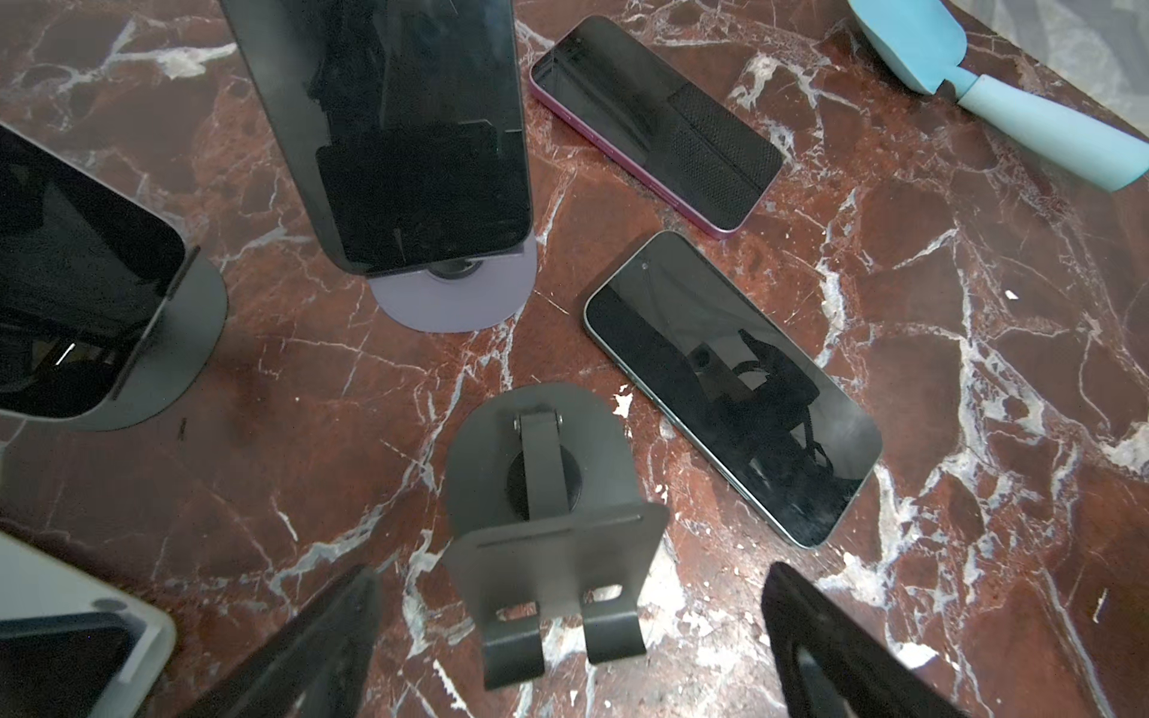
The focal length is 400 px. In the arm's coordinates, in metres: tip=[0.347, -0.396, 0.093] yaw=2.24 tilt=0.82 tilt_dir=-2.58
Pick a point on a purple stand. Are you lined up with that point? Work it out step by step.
Purple stand: pixel (453, 304)
Where the gripper would land if lowered straight down: (552, 553)
Offset right in the image ≈ -0.050 m
Offset up in the image ≈ 0.105 m
Image right, in the arm's axes = (cos(yaw), sin(yaw)) = (cos(2.24), sin(2.24)) = (-0.620, 0.784)
Image up, in the arm's axes = (-sin(yaw), cos(yaw)) = (-0.784, -0.620)
Move = offset right × image right + offset up × image up = -0.050 × (-0.620, 0.784) + 0.105 × (-0.784, -0.620) = (-0.051, -0.104) m
Goal = tip + move = (0.347, -0.396) + (-0.051, -0.104) = (0.296, -0.500) m
Distance to move = √((-0.051)² + (-0.104)²) = 0.116 m
Lined up (within 0.02 m)? 0.116 ≥ 0.02, so no
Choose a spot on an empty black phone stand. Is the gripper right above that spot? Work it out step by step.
Empty black phone stand: pixel (546, 491)
Where the gripper would land if lowered straight down: (552, 553)
Offset right in the image ≈ -0.004 m
Offset up in the image ≈ 0.022 m
Image right, in the arm's axes = (cos(yaw), sin(yaw)) = (cos(2.24), sin(2.24)) = (-0.620, 0.784)
Image up, in the arm's axes = (-sin(yaw), cos(yaw)) = (-0.784, -0.620)
Move = offset right × image right + offset up × image up = -0.004 × (-0.620, 0.784) + 0.022 × (-0.784, -0.620) = (-0.015, -0.017) m
Goal = tip + move = (0.347, -0.396) + (-0.015, -0.017) = (0.332, -0.413) m
Distance to move = √((-0.015)² + (-0.017)²) = 0.023 m
Lined up (within 0.02 m)? 0.023 ≥ 0.02, so no
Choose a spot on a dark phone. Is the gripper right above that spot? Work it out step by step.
Dark phone: pixel (733, 385)
Where the gripper would land if lowered straight down: (552, 553)
Offset right in the image ≈ 0.086 m
Offset up in the image ≈ 0.068 m
Image right, in the arm's axes = (cos(yaw), sin(yaw)) = (cos(2.24), sin(2.24)) = (-0.620, 0.784)
Image up, in the arm's axes = (-sin(yaw), cos(yaw)) = (-0.784, -0.620)
Move = offset right × image right + offset up × image up = 0.086 × (-0.620, 0.784) + 0.068 × (-0.784, -0.620) = (-0.107, 0.025) m
Goal = tip + move = (0.347, -0.396) + (-0.107, 0.025) = (0.240, -0.371) m
Distance to move = √((-0.107)² + 0.025²) = 0.110 m
Lined up (within 0.02 m)? 0.110 ≥ 0.02, so no
